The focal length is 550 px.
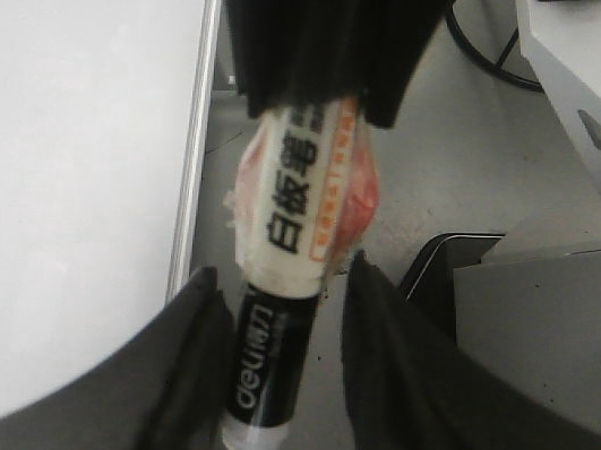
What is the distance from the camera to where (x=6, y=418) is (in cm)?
6.7

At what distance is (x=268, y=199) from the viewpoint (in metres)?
0.102

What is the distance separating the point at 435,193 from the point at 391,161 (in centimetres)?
11.2

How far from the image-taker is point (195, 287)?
4.55 inches

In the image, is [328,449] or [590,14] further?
[328,449]

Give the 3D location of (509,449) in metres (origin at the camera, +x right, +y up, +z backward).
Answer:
(0.023, -0.025, -0.064)

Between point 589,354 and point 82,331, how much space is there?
18.37 inches

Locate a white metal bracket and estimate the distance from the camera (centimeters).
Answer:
(585, 49), 36.2 centimeters

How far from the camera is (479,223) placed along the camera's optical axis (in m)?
1.112

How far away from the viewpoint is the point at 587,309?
0.561 metres

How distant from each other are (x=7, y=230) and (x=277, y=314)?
10.31 inches

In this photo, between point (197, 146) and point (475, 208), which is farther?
point (475, 208)

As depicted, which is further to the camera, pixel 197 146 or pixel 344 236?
pixel 197 146

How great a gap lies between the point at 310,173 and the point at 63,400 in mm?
52

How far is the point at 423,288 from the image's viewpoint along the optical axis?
96.8 centimetres

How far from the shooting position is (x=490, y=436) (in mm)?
67

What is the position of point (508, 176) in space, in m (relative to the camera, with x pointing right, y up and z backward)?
(0.425, 0.099, -1.140)

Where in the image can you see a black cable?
(475, 53)

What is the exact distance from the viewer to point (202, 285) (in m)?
0.116
